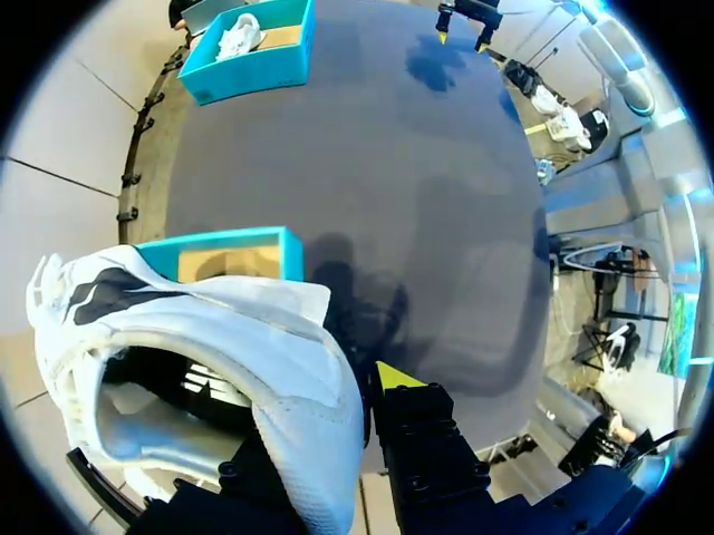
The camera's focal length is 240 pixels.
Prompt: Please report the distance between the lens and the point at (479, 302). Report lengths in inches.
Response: 18.6

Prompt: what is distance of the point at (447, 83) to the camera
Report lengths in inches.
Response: 18.4

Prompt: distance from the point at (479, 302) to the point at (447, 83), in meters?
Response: 0.606

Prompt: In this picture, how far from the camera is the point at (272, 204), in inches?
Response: 17.1

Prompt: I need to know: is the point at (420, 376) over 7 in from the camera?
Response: Yes

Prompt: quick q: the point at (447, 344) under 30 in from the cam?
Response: Yes

